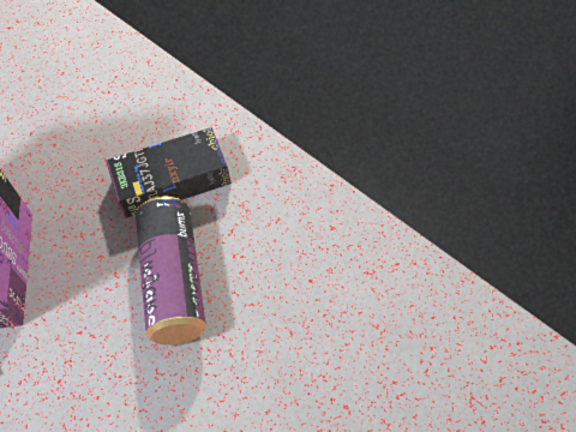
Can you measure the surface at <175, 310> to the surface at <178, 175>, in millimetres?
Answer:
157 mm.
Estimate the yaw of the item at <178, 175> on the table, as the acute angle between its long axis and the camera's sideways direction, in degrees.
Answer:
20 degrees.
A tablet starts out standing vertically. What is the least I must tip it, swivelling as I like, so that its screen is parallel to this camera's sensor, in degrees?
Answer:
59 degrees.
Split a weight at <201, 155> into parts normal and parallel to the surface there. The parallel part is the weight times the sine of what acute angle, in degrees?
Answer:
0 degrees.
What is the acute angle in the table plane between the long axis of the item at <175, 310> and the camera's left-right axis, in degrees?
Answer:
79 degrees.
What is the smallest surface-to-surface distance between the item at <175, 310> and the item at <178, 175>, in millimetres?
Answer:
17 mm.
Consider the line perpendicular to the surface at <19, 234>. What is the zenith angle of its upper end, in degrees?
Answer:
90 degrees.
